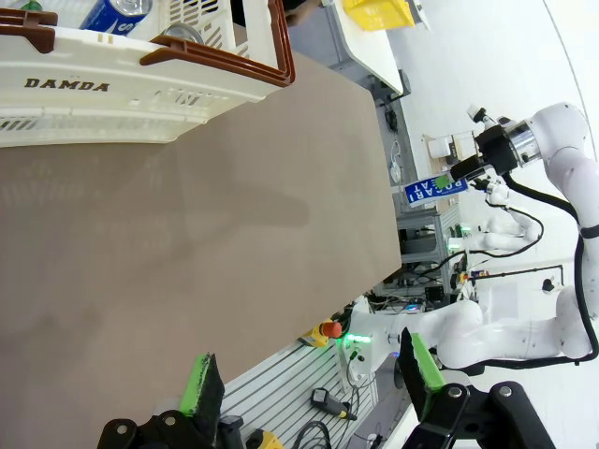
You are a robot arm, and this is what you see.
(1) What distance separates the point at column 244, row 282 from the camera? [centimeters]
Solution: 50.3 centimeters
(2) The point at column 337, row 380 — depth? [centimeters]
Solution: 92.0 centimeters
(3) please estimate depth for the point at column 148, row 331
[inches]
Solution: 14.2 inches
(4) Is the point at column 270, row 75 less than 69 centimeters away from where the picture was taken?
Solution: yes
